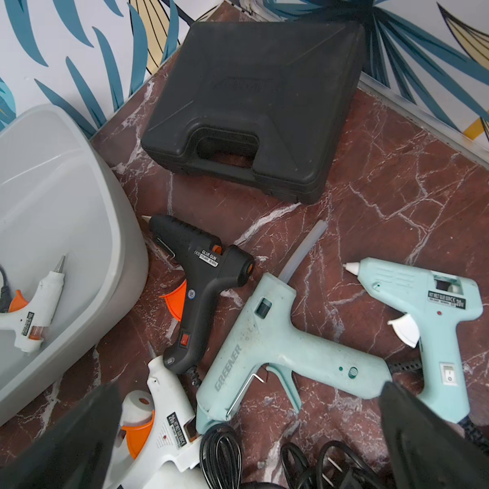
aim check on the black case at [256, 106], tolerance 3.2 centimeters
Nope
If the hand keeps moving straight where it points, how far until the fingertips are level with the large pale teal gun at [278, 338]?
Approx. 14 centimeters
Are my fingertips within 9.2 centimeters of the small teal gun at [430, 305]?
Nope
Tell me the distance between the camera and the black gun at [201, 271].
Approx. 31 centimeters
how far ahead along the gripper direction is the black case at [256, 106]
Approx. 27 centimeters
